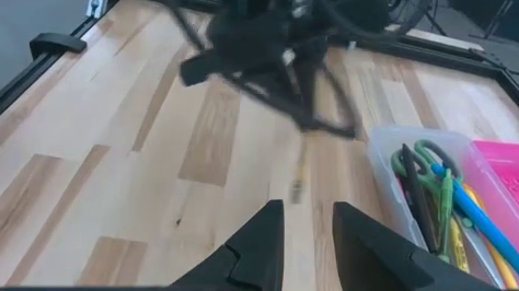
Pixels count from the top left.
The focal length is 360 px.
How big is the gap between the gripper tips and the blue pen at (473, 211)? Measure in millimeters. 312 millimeters.
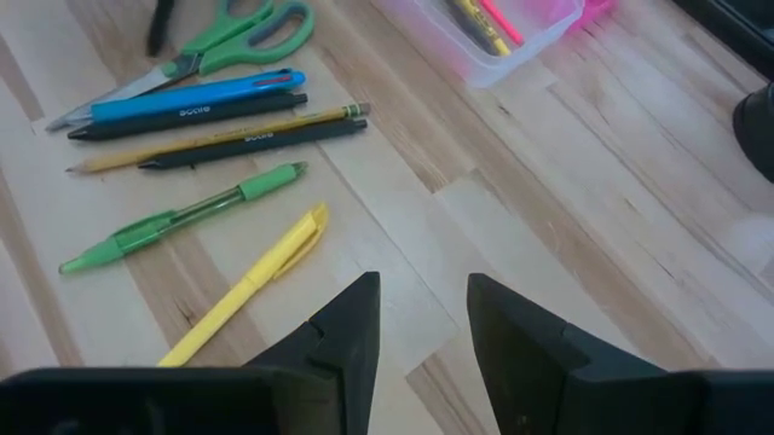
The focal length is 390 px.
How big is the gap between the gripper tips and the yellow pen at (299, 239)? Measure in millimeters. 134 millimeters.
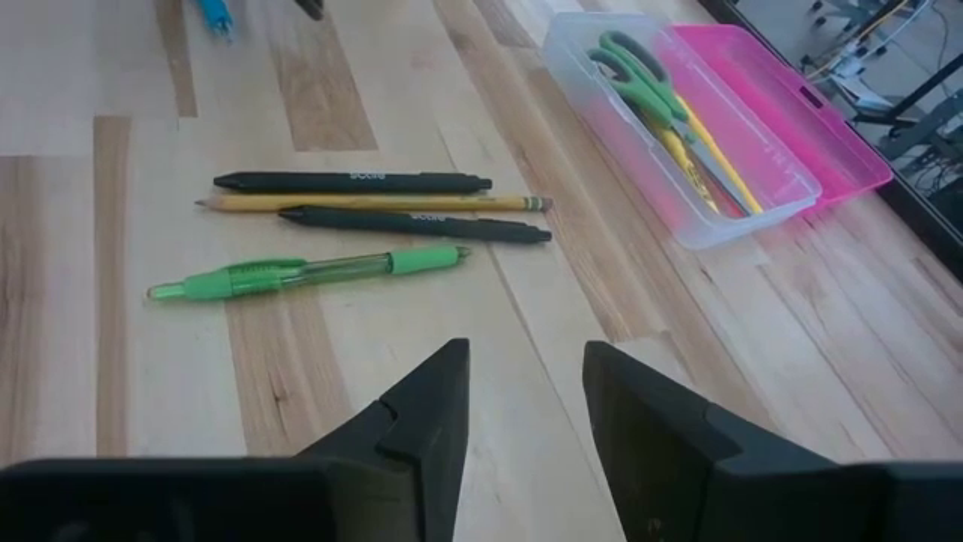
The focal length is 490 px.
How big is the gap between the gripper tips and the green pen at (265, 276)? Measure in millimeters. 145 millimeters.
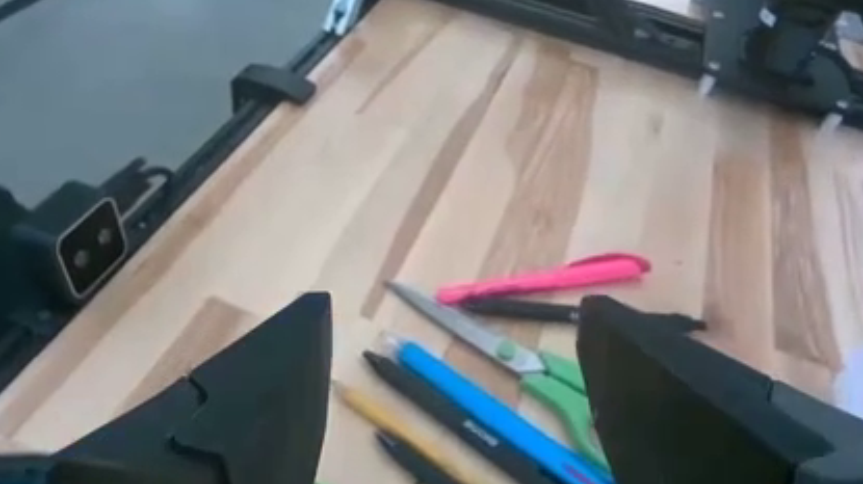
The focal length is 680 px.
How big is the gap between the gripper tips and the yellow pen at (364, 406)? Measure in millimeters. 240 millimeters.
